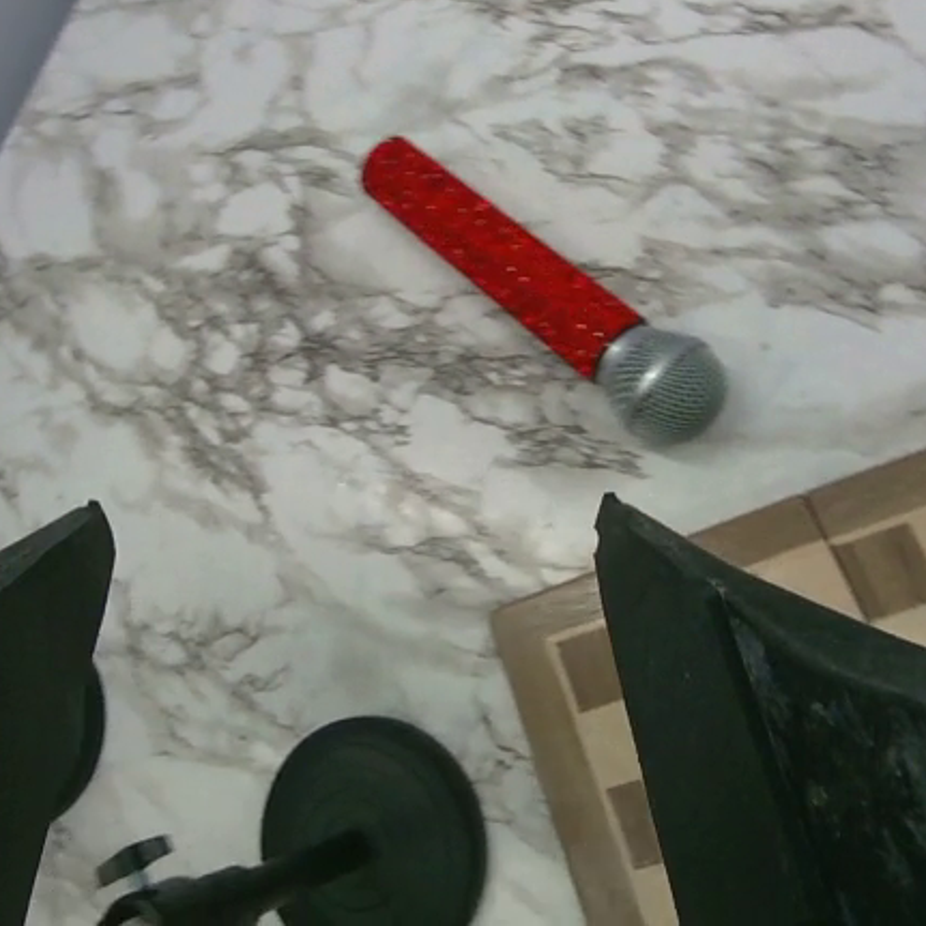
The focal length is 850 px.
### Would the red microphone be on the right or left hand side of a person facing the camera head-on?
left

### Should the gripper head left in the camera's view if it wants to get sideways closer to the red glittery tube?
no

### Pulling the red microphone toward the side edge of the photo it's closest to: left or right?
right

